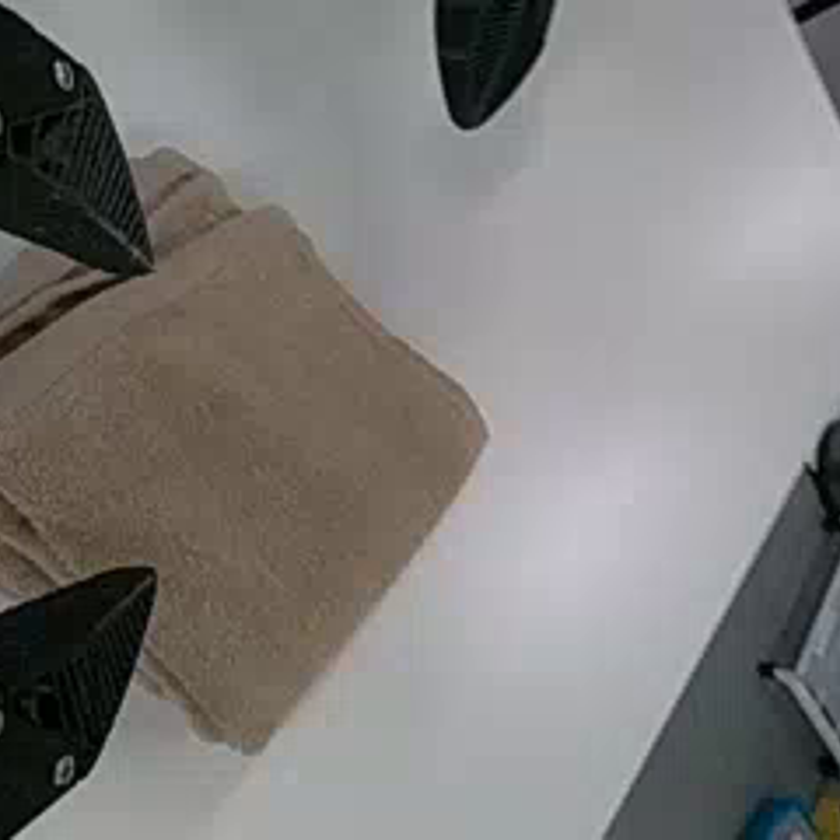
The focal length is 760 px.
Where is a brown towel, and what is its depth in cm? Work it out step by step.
Position in the image: (218, 439)
Edges: (85, 302), (376, 599)
Apparent span = √((376 − 85)² + (599 − 302)²) = 416 px
Physical span ≈ 17.9 cm
Distance from the camera = focal length × physical span ÷ apparent span = 760 × 17.9 ÷ 416 = 32.7 cm
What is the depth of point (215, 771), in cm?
32.7
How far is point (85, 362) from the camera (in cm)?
29.0
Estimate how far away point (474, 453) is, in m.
0.40
